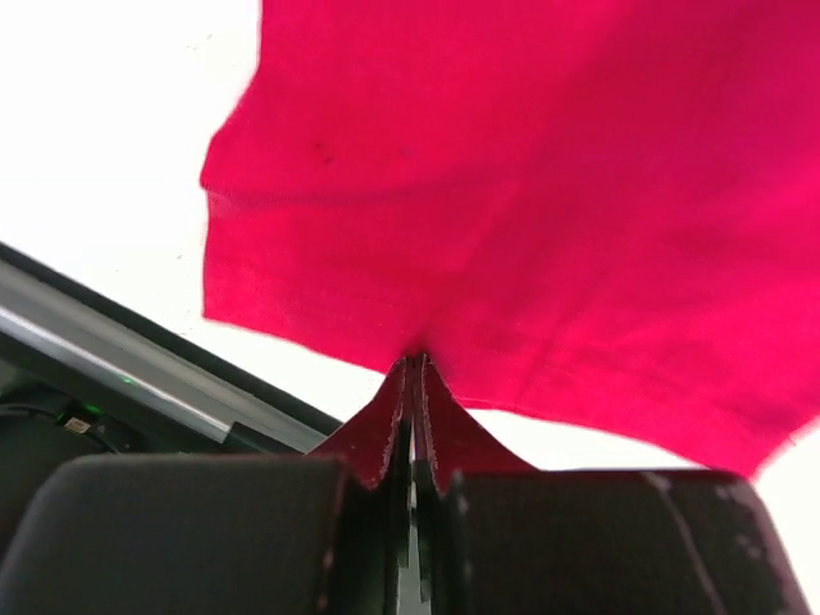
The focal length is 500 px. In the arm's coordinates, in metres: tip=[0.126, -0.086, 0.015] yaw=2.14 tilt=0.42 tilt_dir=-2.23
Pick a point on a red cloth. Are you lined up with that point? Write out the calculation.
Red cloth: at (556, 195)
Going straight down, the gripper lands at: (418, 347)
Error right in the picture ≈ 0.036 m
Error up in the picture ≈ 0.051 m
Picture right, in the arm's axes = (cos(yaw), sin(yaw)) = (cos(2.14), sin(2.14)) = (-0.539, 0.842)
Picture up, in the arm's axes = (-sin(yaw), cos(yaw)) = (-0.842, -0.539)
Move = error right × picture right + error up × picture up = 0.036 × (-0.539, 0.842) + 0.051 × (-0.842, -0.539) = (-0.062, 0.003) m
Target = tip + move = (0.126, -0.086) + (-0.062, 0.003) = (0.064, -0.083) m
Distance to move = √((-0.062)² + 0.003²) = 0.062 m
Lined up (within 0.02 m)? 0.062 ≥ 0.02, so no
